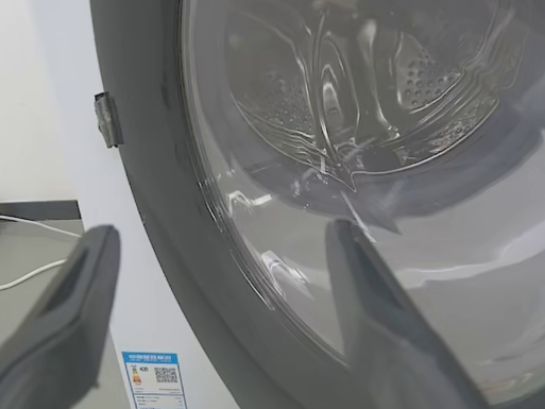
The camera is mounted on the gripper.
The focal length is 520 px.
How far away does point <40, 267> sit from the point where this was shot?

About 41.5 inches.

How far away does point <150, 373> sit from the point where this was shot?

About 24.9 inches.

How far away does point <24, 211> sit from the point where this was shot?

About 48.3 inches.

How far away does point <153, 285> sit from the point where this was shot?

About 22.2 inches.

